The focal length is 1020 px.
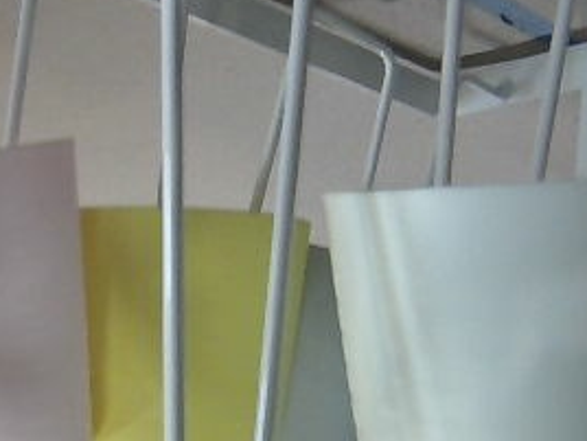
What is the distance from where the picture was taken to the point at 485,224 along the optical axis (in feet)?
0.577

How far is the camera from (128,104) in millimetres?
431

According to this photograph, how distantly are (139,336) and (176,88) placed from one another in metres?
0.101

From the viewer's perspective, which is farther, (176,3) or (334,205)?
(334,205)

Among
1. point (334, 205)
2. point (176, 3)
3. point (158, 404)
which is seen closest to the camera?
point (176, 3)

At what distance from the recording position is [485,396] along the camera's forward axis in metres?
0.180

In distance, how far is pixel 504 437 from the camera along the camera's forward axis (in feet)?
0.592

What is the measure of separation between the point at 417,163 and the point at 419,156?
0.012m

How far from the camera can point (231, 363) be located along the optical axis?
262 mm

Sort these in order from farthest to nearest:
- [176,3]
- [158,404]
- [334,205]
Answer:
[158,404], [334,205], [176,3]

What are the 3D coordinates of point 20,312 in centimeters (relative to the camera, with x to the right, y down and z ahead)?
(-5.8, 2.0, 21.3)

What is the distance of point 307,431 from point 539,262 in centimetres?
14.3

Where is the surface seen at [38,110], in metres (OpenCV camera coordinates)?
(-0.113, -0.049, 0.449)

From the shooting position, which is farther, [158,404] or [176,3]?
[158,404]

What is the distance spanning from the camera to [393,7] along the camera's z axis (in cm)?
32.6

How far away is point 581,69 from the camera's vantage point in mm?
345

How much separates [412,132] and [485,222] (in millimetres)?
269

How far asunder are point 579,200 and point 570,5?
3.57 inches

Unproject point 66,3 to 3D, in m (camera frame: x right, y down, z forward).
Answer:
(-0.074, -0.072, 0.335)

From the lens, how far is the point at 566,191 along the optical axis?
0.574 feet

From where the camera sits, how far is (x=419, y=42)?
1.155 ft

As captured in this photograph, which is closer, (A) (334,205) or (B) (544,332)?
(B) (544,332)

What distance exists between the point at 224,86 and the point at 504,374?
0.244m
